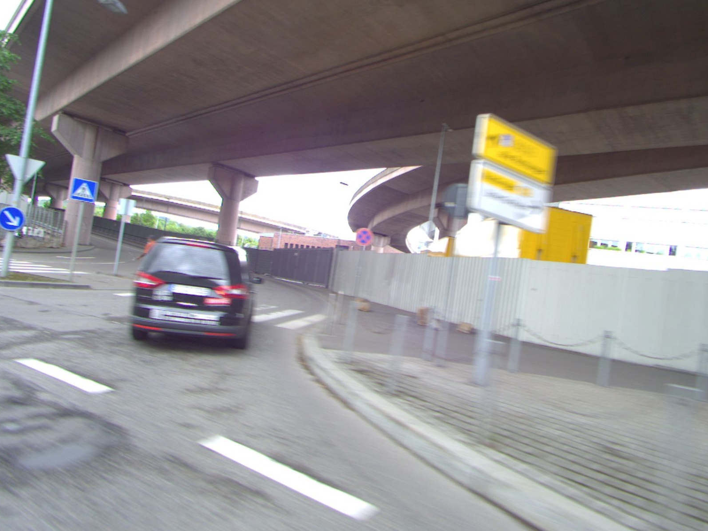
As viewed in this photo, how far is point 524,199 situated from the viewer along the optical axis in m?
6.40

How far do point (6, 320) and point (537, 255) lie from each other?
46.7 ft

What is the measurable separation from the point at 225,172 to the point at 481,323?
37.7 meters

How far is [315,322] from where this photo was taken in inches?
488

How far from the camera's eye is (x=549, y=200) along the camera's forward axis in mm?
6635

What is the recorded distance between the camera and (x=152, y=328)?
6267 millimetres

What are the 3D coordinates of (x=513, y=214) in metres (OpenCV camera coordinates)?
(2.31, -0.71, 6.28)

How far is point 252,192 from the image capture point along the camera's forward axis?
160 ft

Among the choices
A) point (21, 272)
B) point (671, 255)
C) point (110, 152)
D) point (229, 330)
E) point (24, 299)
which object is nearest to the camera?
point (229, 330)

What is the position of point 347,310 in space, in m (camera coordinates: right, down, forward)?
(-0.22, 1.62, 16.26)

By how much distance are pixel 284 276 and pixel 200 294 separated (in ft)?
95.7

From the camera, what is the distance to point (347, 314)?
15.4m

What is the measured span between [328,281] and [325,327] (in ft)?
53.2

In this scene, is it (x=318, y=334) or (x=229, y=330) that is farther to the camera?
(x=318, y=334)

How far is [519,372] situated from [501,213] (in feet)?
9.69

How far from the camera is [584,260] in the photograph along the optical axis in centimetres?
1510

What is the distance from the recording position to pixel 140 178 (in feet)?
218

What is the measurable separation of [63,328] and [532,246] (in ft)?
44.3

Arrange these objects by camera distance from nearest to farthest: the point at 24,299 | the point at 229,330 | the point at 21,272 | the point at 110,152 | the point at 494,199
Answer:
the point at 494,199, the point at 229,330, the point at 24,299, the point at 21,272, the point at 110,152

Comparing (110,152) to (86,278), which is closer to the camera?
(86,278)

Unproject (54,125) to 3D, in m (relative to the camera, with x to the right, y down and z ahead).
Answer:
(-24.19, -10.88, 36.43)

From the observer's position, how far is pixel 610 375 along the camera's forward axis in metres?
8.82

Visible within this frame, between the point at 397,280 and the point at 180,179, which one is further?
the point at 180,179
